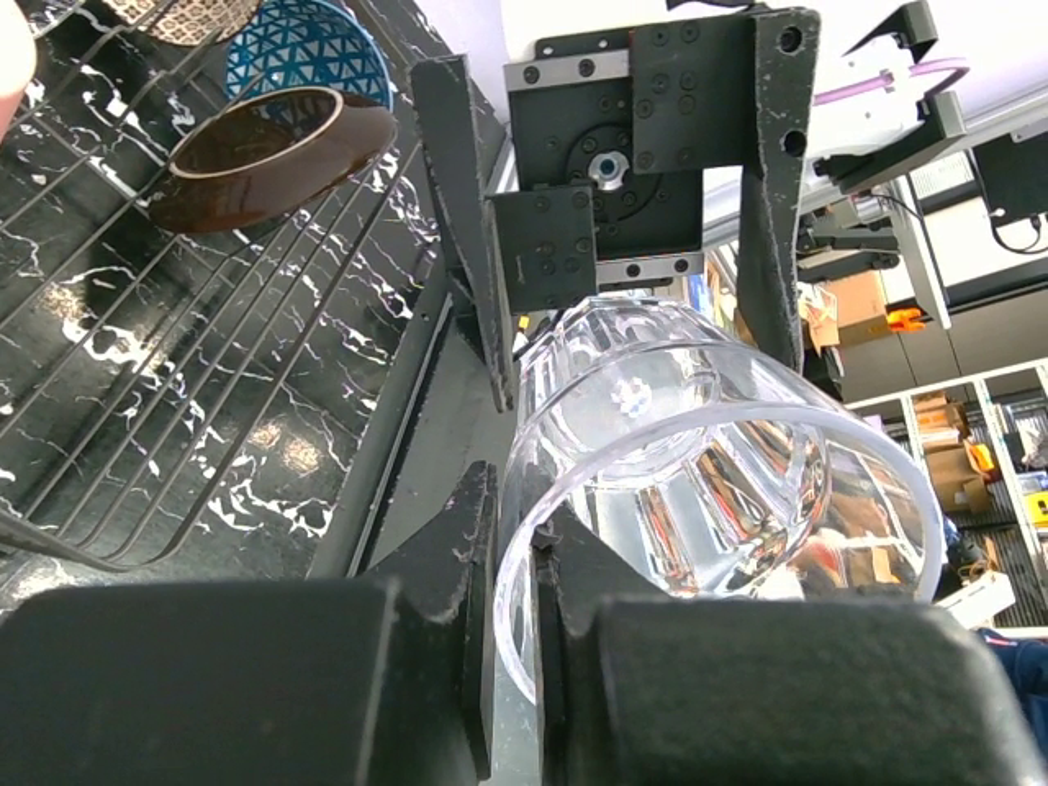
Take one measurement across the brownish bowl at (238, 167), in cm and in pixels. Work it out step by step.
True size ≈ 14.4 cm
Opposite edges: (153, 218), (370, 99)
Size in the image = √((370 - 153)² + (218 - 99)²) = 247 px
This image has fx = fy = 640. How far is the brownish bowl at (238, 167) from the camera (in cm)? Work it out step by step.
Distance = focal length · true size / size in the image = 640 · 14.4 / 247 = 37.3 cm
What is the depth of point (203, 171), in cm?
36.7
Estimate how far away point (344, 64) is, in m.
0.42
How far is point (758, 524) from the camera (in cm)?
15.7
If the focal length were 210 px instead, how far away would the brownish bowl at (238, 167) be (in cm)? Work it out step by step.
Distance = focal length · true size / size in the image = 210 · 14.4 / 247 = 12.2 cm
